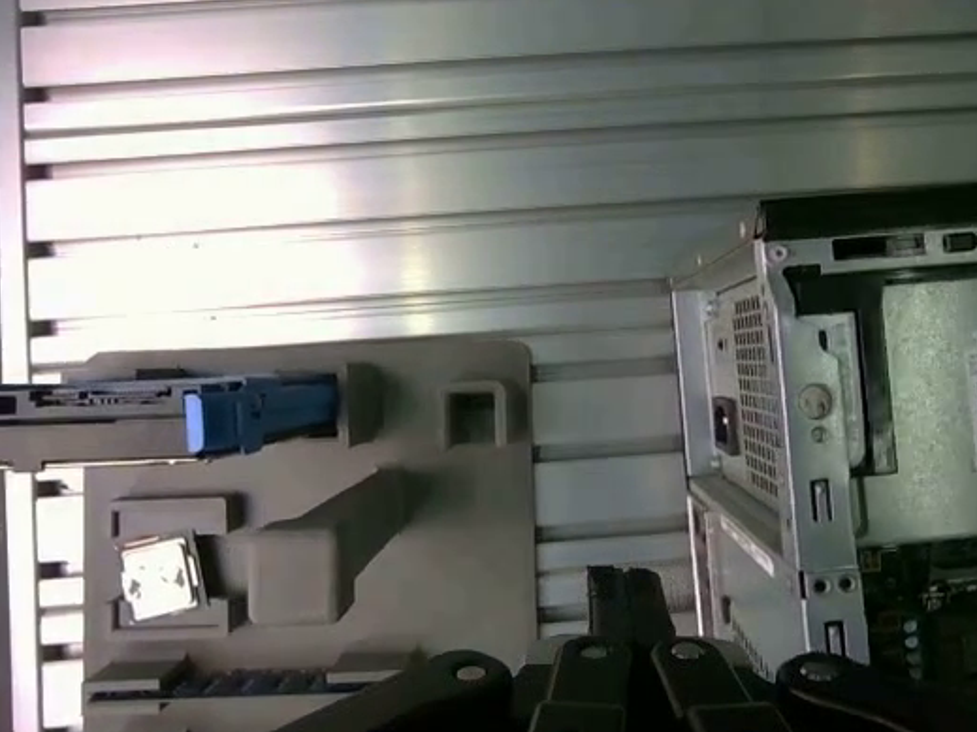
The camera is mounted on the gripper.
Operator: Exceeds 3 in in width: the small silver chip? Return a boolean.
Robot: False
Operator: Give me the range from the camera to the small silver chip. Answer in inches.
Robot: 13 in
